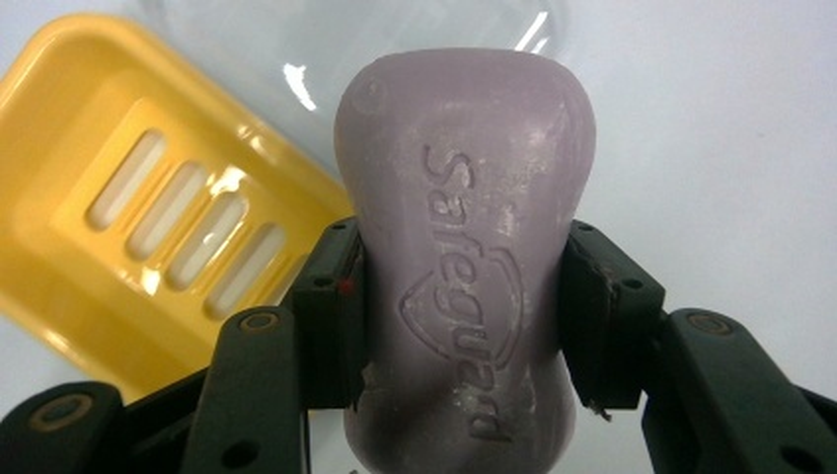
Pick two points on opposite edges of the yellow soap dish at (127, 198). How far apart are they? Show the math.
Physical size ≈ 9.1 cm
Opposite edges: (31, 330), (218, 90)
Apparent size = √((218 - 31)² + (330 - 90)²) = 304 px
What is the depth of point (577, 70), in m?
0.16
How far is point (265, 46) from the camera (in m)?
0.15
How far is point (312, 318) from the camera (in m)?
0.07
